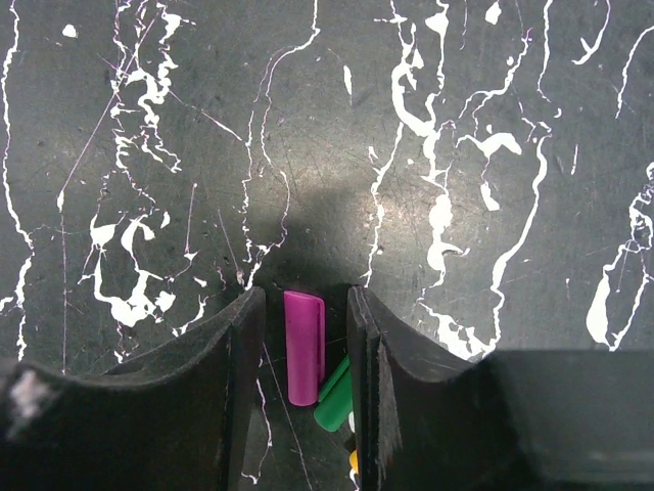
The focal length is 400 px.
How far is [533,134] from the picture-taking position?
0.496 ft

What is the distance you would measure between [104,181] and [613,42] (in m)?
0.197

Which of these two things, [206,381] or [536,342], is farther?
[536,342]

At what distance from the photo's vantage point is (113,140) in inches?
5.79

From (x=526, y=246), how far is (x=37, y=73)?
0.193 metres

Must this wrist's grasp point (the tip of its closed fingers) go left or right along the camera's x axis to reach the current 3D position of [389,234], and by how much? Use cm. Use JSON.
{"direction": "right", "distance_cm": 3.2}

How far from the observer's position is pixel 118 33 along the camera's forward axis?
144 millimetres

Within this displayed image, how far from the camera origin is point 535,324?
6.17 inches

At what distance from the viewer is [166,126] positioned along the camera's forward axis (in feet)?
0.483

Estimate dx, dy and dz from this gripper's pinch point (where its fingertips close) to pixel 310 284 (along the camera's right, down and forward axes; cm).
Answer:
(0.1, -0.3, 0.4)

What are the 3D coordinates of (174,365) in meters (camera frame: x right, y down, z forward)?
(-0.029, 0.022, 0.075)

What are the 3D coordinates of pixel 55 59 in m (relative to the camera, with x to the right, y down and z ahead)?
(-0.099, -0.069, 0.144)

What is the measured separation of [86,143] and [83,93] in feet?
0.059

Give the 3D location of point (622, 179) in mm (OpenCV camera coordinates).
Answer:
(114, -27, 153)

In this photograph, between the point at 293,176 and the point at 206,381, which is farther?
the point at 293,176

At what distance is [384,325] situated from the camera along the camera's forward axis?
0.101 meters

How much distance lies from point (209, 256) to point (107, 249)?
0.038 meters

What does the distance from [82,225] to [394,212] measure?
117mm

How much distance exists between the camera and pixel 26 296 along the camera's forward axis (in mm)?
150

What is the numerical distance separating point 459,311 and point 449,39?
0.335ft

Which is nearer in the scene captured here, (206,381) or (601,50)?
(206,381)

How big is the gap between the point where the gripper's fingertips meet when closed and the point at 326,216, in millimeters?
30

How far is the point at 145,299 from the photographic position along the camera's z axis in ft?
0.497

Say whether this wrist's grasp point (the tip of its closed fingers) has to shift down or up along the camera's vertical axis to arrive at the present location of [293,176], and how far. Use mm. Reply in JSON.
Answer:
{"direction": "up", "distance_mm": 44}

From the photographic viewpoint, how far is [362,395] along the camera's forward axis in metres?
0.100
